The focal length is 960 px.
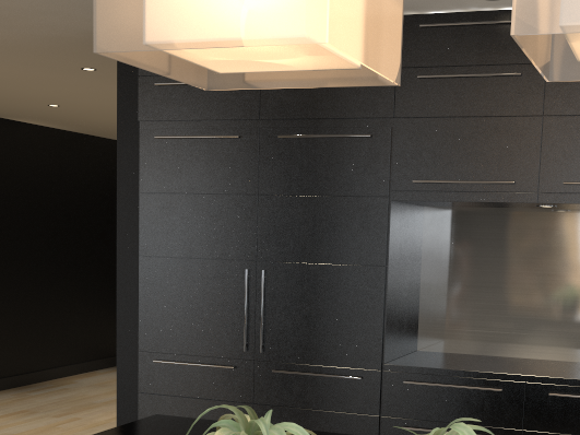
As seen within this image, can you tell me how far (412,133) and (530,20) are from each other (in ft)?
9.73

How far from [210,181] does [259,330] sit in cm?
83

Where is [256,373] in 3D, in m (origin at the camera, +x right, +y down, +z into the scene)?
(-0.18, 0.82, 5.09)

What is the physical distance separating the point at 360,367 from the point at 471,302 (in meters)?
0.87

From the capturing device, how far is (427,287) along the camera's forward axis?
17.9 feet

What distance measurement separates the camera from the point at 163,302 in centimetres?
530

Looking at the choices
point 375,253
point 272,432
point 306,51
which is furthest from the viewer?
point 375,253

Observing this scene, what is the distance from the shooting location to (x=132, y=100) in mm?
5415

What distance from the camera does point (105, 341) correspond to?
11.6 m

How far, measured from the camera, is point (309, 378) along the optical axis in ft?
16.3

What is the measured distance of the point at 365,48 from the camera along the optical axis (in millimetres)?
2226

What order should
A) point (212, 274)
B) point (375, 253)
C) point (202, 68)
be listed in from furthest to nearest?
point (212, 274), point (375, 253), point (202, 68)

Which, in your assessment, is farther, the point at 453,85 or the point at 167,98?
the point at 167,98

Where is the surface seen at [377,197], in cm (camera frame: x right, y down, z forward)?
(43, -10, 487)

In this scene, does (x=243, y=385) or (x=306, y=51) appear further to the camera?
(x=243, y=385)

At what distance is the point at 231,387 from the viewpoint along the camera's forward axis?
514 centimetres

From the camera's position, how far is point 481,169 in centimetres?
468

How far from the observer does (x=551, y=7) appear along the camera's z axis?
184 centimetres

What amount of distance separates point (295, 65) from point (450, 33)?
2493 millimetres

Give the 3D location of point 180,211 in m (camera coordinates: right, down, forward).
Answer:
(-0.59, -0.03, 5.27)

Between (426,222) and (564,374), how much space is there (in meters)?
1.25

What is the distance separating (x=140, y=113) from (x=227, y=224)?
31.0 inches
